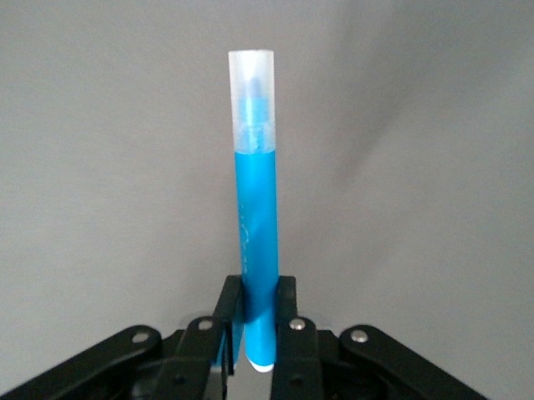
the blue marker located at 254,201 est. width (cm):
1.5
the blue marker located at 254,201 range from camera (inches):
5.3
